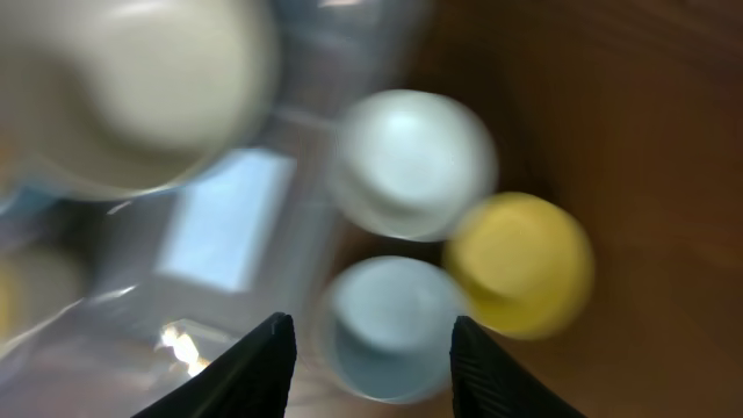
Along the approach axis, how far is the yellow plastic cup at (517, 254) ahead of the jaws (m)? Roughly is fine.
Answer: 0.24 m
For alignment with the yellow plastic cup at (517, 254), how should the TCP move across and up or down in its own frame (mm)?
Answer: right: 144 mm, then down: 124 mm
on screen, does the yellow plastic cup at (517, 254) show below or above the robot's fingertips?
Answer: above
